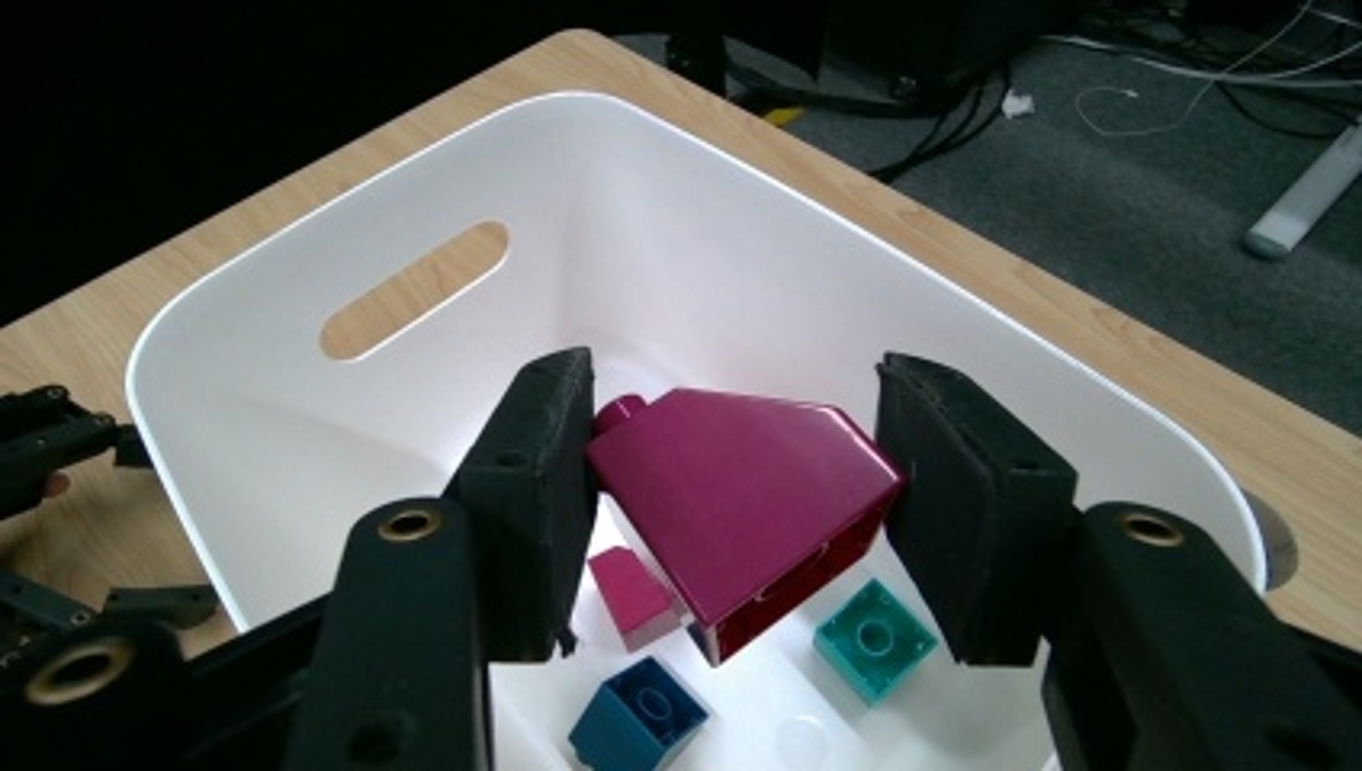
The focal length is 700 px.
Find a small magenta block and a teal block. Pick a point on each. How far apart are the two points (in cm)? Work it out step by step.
Small magenta block: at (631, 592), depth ≈ 26.1 cm
Teal block: at (872, 637), depth ≈ 25.8 cm
Offset across the image ≈ 9.1 cm
Depth offset = 26.1 - 25.8 = 0.3 cm
Distance = sqrt(offset across the image^2 + depth offset^2) = sqrt(9.1^2 + 0.3^2) = 9.1 cm
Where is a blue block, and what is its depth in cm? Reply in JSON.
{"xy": [637, 714], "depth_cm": 24.6}
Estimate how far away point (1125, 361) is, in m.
0.350
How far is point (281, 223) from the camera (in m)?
0.456
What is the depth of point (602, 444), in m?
0.101
